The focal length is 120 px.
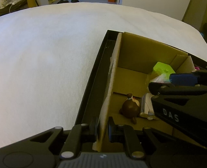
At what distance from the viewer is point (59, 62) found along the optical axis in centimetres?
28.3

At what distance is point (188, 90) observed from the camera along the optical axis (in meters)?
0.079

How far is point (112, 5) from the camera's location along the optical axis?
54.0cm

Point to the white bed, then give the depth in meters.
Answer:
(39, 63), 0.278 meters

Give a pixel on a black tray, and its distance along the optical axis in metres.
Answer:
(94, 73), 0.251 metres

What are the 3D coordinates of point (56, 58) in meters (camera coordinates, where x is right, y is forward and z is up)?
(-0.123, 0.291, 0.068)

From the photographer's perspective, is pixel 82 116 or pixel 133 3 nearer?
pixel 82 116

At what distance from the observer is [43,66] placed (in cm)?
27.4

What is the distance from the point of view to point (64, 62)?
284 mm

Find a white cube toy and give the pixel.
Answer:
(147,101)

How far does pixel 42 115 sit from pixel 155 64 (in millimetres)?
253

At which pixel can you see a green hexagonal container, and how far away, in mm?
(163, 68), 219 mm

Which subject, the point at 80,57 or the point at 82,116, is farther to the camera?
the point at 80,57

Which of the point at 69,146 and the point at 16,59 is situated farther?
the point at 16,59

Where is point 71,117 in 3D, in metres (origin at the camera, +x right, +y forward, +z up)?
(-0.059, 0.211, -0.061)

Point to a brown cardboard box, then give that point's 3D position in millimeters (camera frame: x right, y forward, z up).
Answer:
[136, 51], at (64, 223, 64)

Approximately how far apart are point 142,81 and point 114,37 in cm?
15.5

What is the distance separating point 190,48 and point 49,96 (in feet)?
1.726

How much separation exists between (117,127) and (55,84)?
0.626 ft

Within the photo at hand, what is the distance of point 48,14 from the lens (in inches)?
17.92

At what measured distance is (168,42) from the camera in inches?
15.18

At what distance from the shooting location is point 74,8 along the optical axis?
49.0cm
